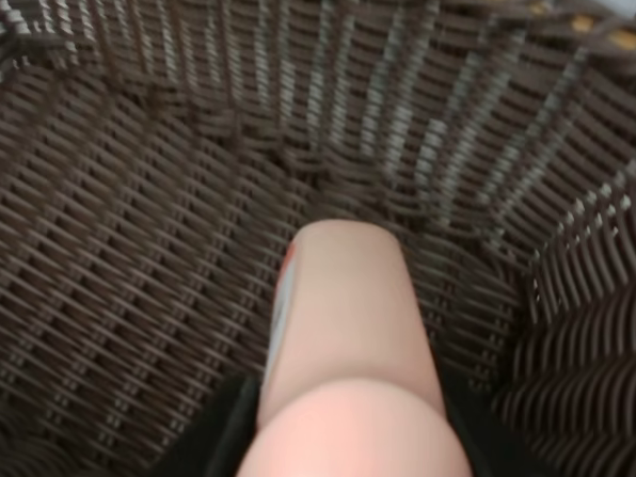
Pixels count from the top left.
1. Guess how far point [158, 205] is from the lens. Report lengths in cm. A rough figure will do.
About 24 cm
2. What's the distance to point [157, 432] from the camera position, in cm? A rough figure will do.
About 22 cm
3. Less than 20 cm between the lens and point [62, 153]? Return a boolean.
False
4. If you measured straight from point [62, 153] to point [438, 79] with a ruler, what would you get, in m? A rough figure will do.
About 0.14 m
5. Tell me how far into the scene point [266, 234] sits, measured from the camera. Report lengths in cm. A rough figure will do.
About 24 cm
